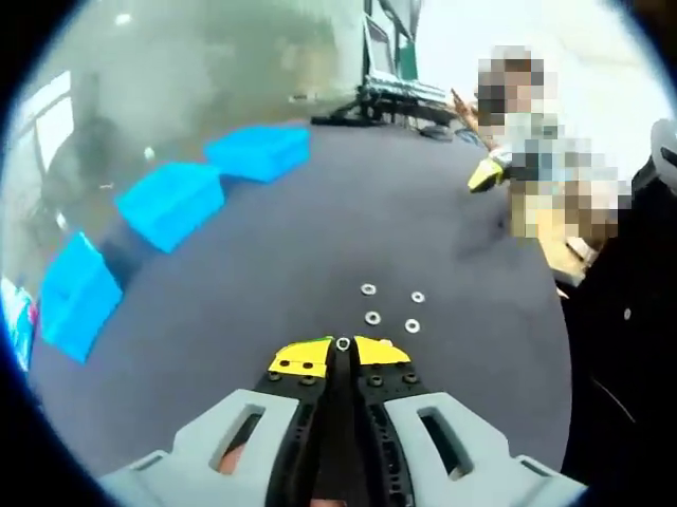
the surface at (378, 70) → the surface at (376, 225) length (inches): 25.7
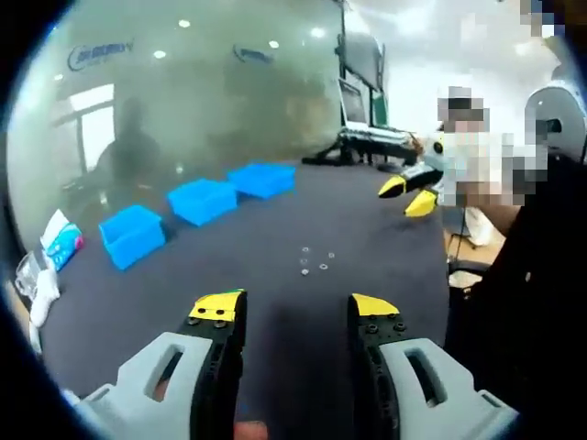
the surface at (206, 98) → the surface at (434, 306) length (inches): 30.6
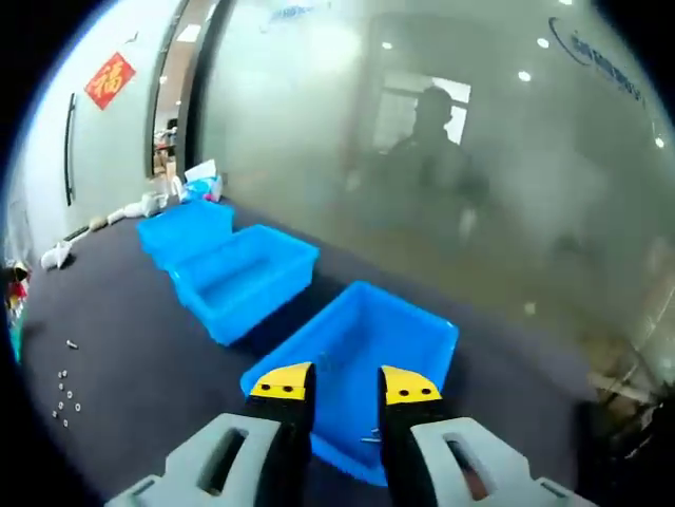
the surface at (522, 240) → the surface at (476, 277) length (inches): 4.0
